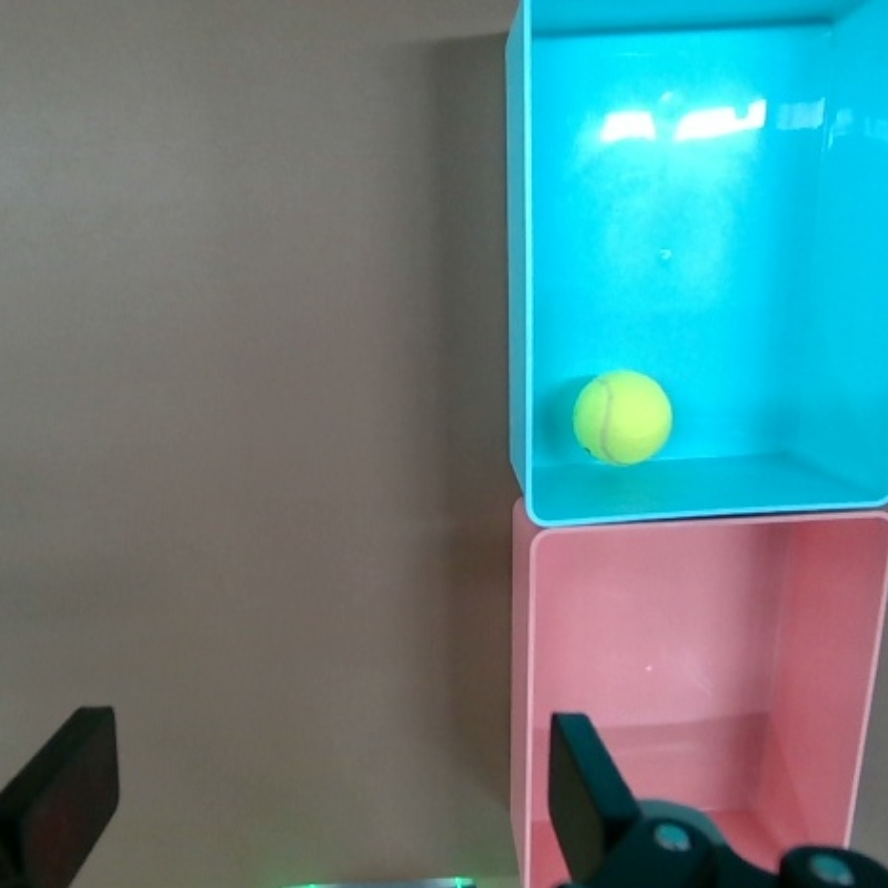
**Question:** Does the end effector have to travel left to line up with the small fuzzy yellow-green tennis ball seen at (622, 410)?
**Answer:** no

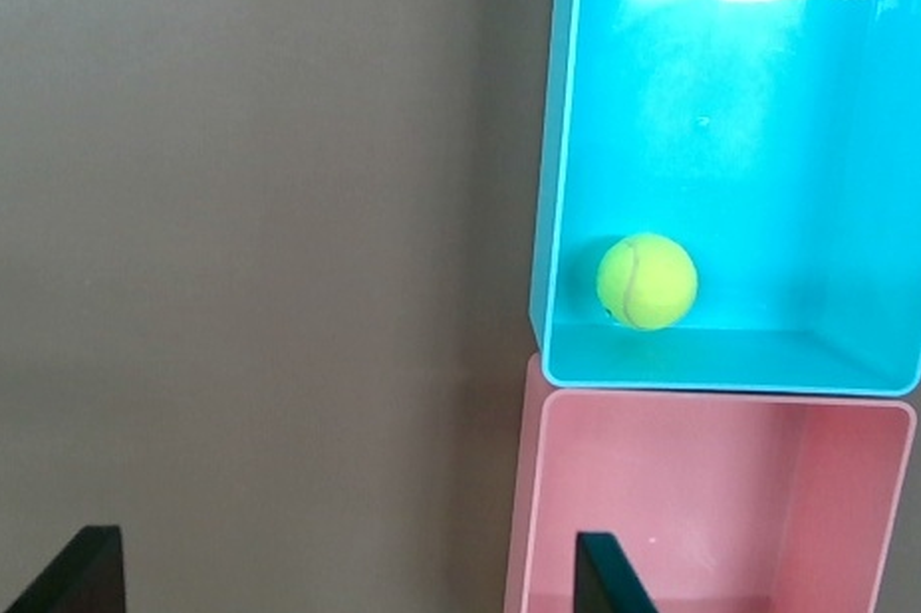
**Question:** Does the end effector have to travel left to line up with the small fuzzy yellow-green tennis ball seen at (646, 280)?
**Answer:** no

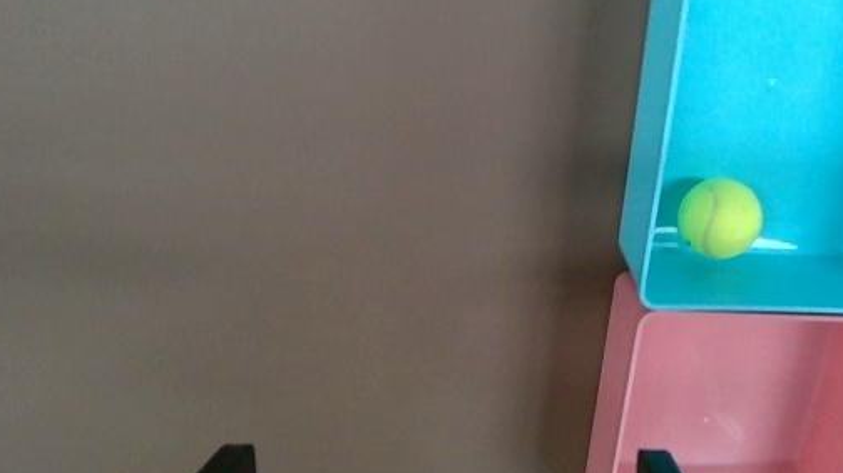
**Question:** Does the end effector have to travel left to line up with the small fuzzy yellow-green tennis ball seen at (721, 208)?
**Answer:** no

